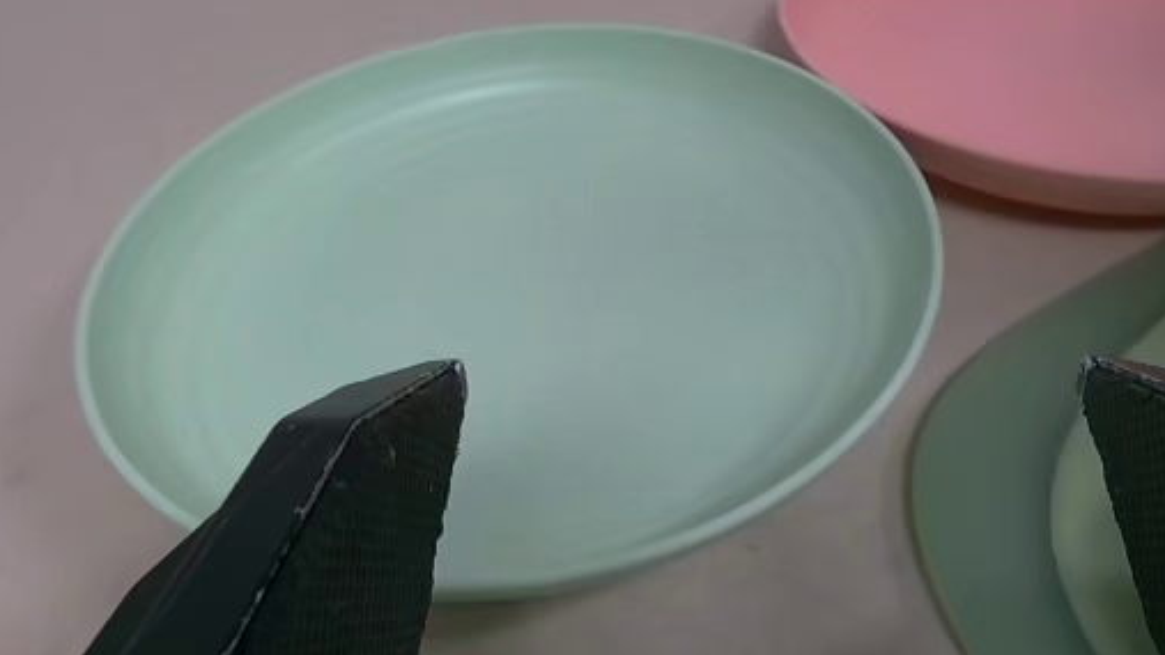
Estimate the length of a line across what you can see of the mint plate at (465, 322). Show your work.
Real size: about 18.4 cm
Edges: (85, 410), (936, 214)
Size in the image = sqrt((936 - 85)^2 + (410 - 214)^2) = 873 px
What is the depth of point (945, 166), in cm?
24.4
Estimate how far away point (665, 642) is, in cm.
16.3
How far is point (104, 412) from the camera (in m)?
0.17
